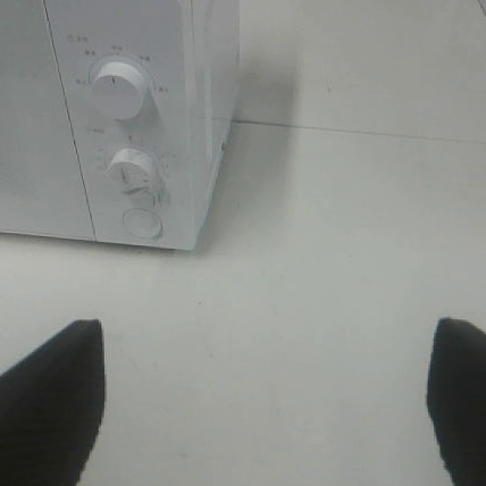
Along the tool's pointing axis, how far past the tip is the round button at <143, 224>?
37.1 cm
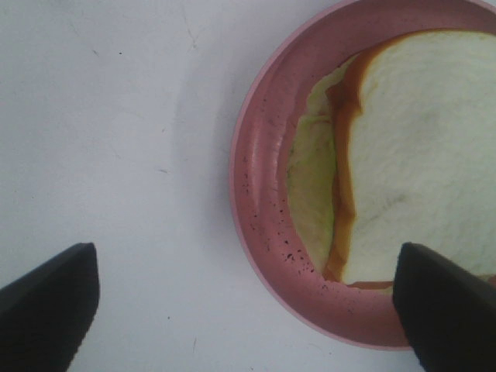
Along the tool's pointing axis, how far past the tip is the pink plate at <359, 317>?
9.7 cm
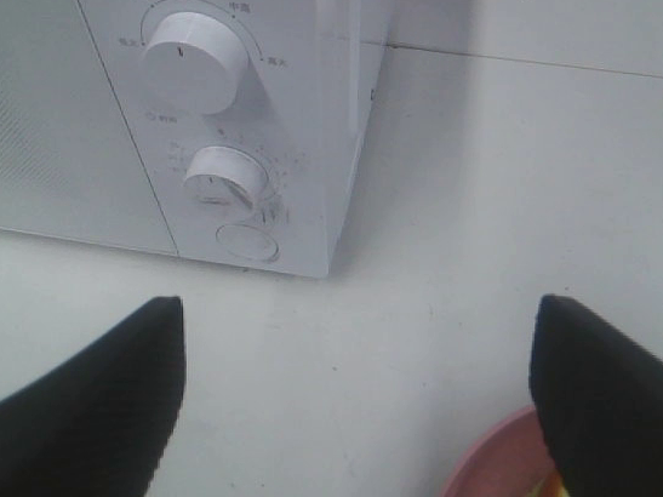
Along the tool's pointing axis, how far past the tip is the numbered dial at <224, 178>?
15.9 cm
